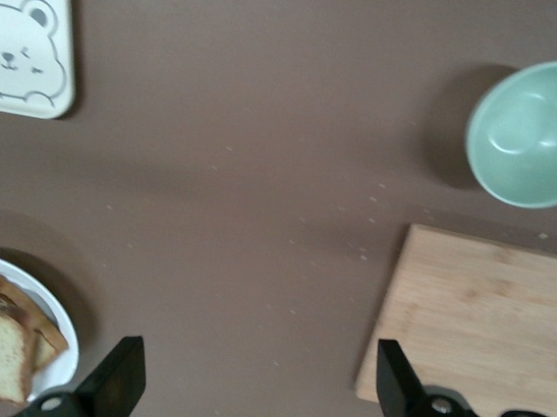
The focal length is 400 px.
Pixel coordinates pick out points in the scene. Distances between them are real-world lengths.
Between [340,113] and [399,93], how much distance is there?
5.8cm

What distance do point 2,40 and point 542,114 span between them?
0.519 meters

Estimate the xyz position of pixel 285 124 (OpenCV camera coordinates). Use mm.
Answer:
(7, -84, 393)

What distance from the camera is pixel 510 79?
0.301 metres

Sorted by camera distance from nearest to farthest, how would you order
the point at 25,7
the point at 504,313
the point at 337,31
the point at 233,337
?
the point at 337,31 < the point at 25,7 < the point at 504,313 < the point at 233,337

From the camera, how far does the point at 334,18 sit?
1.161ft

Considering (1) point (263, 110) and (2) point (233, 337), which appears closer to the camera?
(1) point (263, 110)

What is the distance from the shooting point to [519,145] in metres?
0.358

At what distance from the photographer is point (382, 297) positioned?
17.61 inches

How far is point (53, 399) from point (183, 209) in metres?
0.338

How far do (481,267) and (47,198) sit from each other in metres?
0.486

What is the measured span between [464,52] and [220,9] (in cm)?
22.7

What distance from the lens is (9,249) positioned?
1.608 ft

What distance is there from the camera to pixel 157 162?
425 mm

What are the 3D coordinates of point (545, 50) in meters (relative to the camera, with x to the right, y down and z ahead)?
(0.237, -0.141, 0.339)

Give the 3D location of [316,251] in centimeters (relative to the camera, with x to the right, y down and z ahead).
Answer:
(4.2, 4.8, 43.8)

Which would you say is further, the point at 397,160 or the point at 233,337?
the point at 233,337

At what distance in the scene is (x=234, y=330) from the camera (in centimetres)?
48.9

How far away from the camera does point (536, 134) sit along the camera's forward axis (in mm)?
351

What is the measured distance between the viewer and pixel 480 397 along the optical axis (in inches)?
18.25

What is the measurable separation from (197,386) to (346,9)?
1.598ft

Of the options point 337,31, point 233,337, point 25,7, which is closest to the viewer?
point 337,31

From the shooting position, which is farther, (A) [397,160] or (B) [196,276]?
(B) [196,276]
